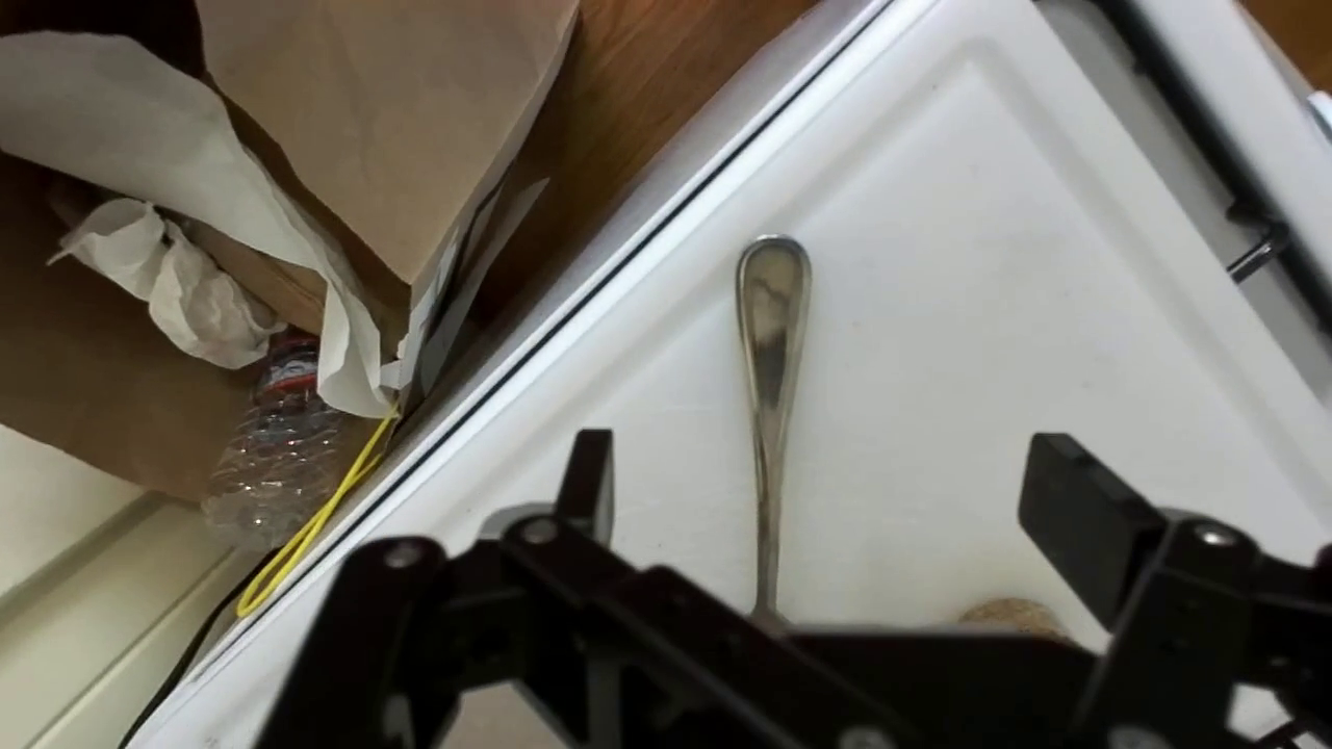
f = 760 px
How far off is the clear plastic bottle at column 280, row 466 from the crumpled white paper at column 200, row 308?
4.1 in.
